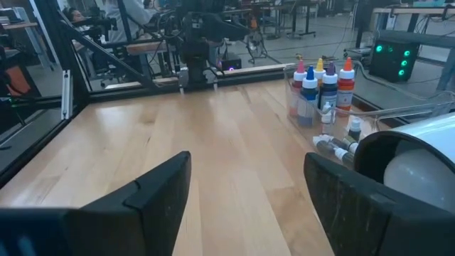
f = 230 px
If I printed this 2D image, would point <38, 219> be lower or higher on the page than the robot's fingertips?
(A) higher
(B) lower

(B) lower

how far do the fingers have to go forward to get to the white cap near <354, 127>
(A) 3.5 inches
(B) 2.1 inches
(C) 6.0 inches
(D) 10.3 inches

(D) 10.3 inches

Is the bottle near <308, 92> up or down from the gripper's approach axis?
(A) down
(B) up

(A) down

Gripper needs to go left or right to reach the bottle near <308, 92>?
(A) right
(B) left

(A) right

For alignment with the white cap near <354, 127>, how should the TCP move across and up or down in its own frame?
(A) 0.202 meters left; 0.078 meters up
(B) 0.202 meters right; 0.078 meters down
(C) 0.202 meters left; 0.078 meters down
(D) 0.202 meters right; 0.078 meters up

(B) 0.202 meters right; 0.078 meters down

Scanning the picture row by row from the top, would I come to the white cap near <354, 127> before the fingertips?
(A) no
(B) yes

(B) yes

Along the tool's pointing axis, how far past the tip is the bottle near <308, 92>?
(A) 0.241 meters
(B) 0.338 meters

(B) 0.338 meters

